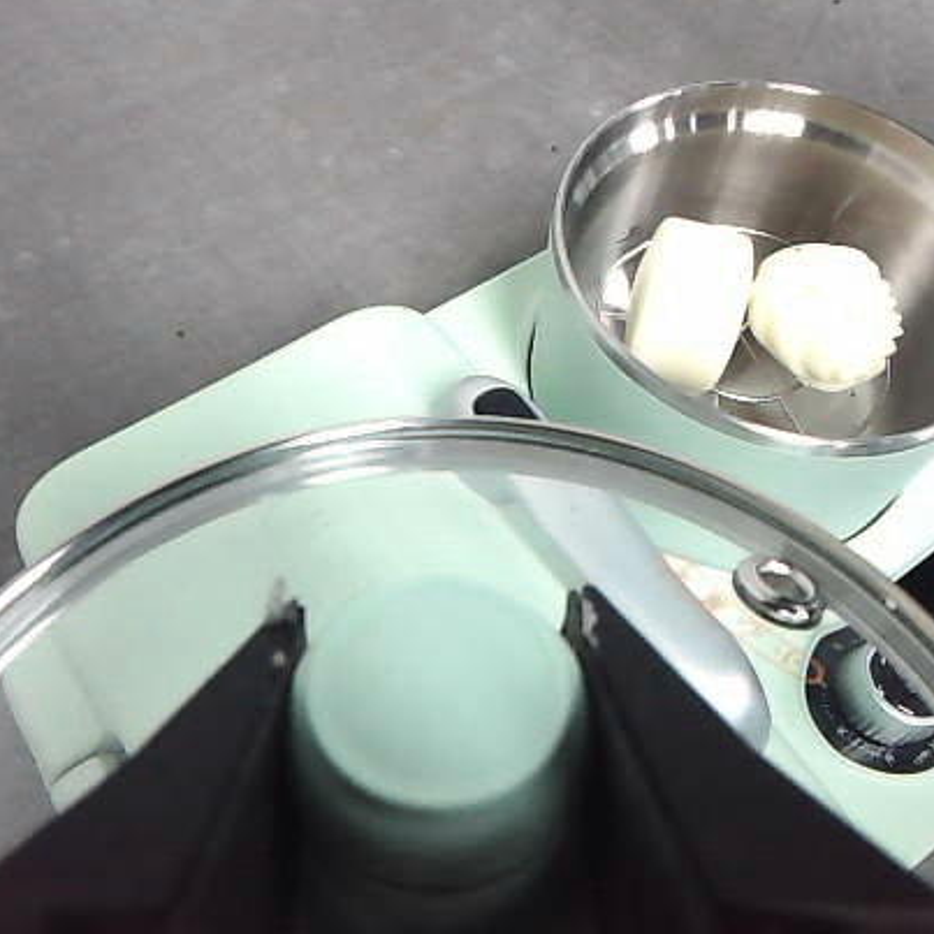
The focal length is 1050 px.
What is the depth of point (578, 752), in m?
0.100
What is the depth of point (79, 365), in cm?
48.0
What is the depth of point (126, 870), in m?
0.077
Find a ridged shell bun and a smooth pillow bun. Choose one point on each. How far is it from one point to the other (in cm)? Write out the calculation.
Ridged shell bun: at (823, 314), depth: about 36.4 cm
Smooth pillow bun: at (687, 300), depth: about 36.5 cm
Difference in the image plane: about 4.7 cm
Depth difference = 36.5 - 36.4 = 0.1 cm
Distance = sqrt(difference in the image plane^2 + depth difference^2) = sqrt(4.7^2 + 0.1^2) = 4.7 cm
